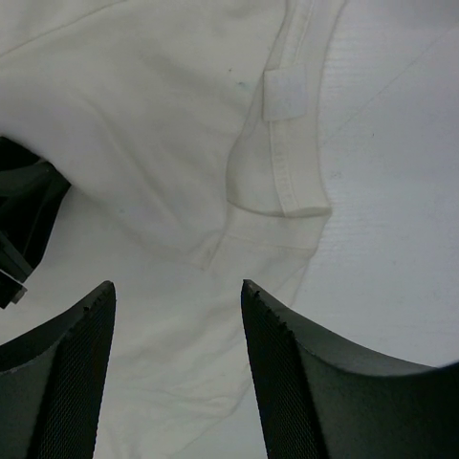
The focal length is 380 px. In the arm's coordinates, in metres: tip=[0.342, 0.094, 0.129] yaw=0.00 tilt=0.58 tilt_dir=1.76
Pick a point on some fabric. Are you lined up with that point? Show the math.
Fabric: pixel (197, 196)
Where the gripper would land: (201, 211)
Gap right in the image: about -0.003 m
Gap up in the image: about 0.010 m
Image right, in the arm's axes = (cos(yaw), sin(yaw)) = (cos(0.00), sin(0.00)) = (1.000, 0.000)
Image up, in the arm's axes = (-sin(yaw), cos(yaw)) = (0.000, 1.000)
Move = gap right * image right + gap up * image up = -0.003 * (1.000, 0.000) + 0.010 * (0.000, 1.000) = (-0.003, 0.010) m
Target = tip + move = (0.342, 0.094) + (-0.003, 0.010) = (0.339, 0.104) m
Distance to move = sqrt((-0.003)^2 + 0.010^2) = 0.010 m
Lined up (within 0.02 m)? 0.010 < 0.02, so yes
